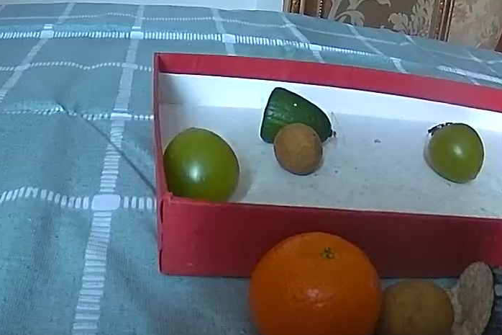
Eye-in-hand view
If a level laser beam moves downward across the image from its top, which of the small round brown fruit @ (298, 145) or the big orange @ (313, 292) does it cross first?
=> the small round brown fruit
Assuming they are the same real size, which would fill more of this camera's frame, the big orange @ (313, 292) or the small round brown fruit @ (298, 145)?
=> the big orange
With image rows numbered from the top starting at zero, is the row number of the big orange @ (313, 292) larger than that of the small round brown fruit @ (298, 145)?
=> yes
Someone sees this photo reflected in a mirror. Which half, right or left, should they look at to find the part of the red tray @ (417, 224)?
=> left
